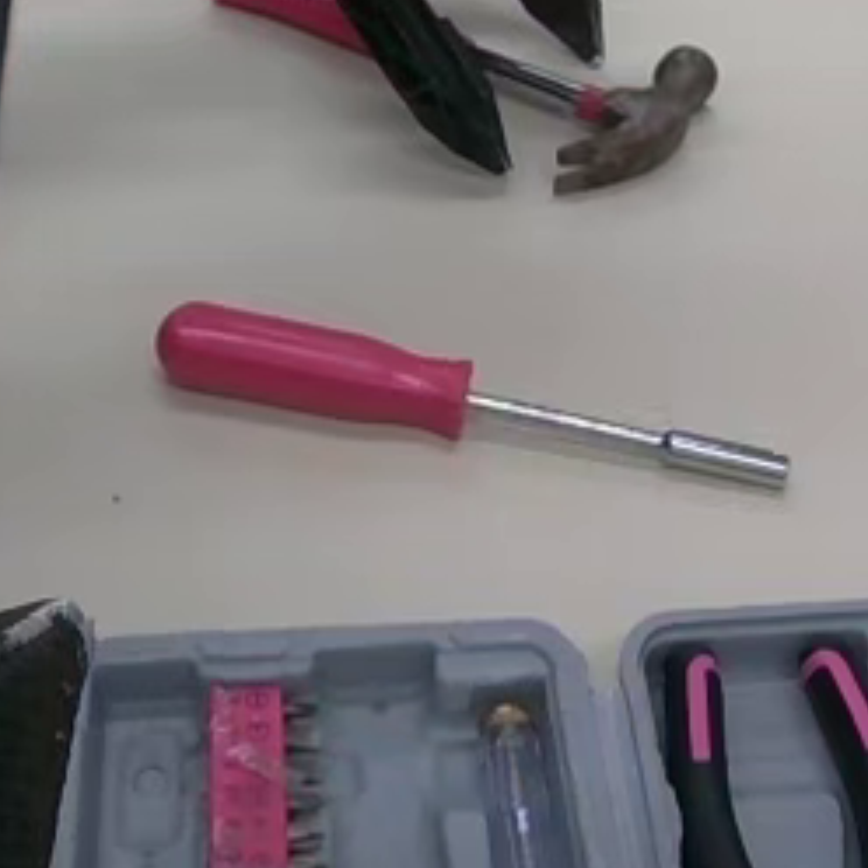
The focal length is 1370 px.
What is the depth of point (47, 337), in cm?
39.3
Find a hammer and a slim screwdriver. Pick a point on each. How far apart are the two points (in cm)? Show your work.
Hammer: at (638, 124), depth ≈ 42.9 cm
Slim screwdriver: at (218, 351), depth ≈ 36.6 cm
Offset in the image plane ≈ 14.5 cm
Depth offset = 42.9 - 36.6 = 6.3 cm
Total distance = √(offset in the image plane² + depth offset²) = √(14.5² + 6.3²) = 15.8 cm
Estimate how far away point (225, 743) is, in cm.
29.8
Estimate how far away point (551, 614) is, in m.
0.337
